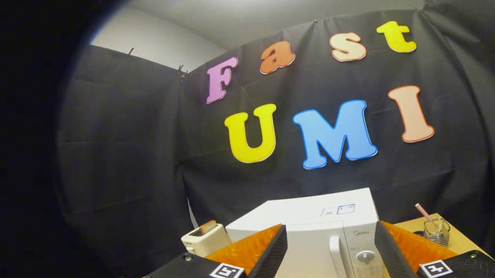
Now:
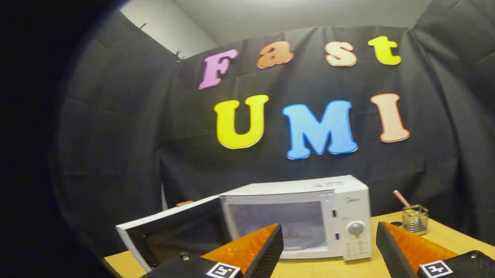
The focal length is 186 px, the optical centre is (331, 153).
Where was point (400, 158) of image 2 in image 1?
[425, 159]
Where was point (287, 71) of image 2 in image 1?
[292, 74]
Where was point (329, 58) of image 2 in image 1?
[336, 53]
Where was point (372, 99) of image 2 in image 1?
[389, 94]
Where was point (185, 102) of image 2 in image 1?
[195, 118]
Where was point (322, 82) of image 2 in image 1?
[331, 82]
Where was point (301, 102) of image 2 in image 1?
[311, 106]
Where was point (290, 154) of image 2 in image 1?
[306, 164]
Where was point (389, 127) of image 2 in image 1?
[411, 124]
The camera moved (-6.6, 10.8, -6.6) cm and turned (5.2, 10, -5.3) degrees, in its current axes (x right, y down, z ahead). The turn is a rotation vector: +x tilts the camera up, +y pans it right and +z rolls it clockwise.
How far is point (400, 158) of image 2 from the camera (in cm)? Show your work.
Same point in image 1: (425, 159)
Lens distortion: too large to triangulate
Depth by eye ≈ 86.4 cm
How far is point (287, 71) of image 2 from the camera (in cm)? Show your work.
Same point in image 1: (292, 74)
Lens distortion: too large to triangulate
Depth by eye ≈ 91.9 cm
